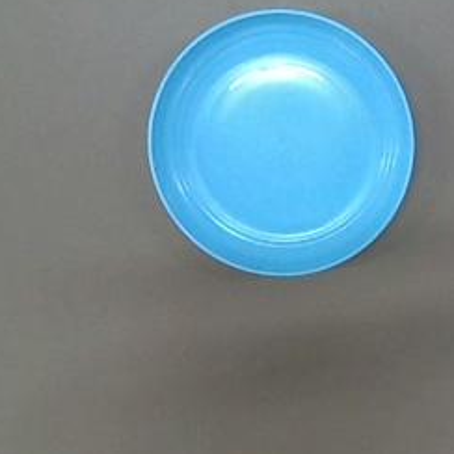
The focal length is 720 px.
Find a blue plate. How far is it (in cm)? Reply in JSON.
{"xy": [281, 136], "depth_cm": 54.7}
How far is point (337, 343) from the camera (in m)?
0.58
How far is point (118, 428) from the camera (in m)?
0.60
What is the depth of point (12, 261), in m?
0.57
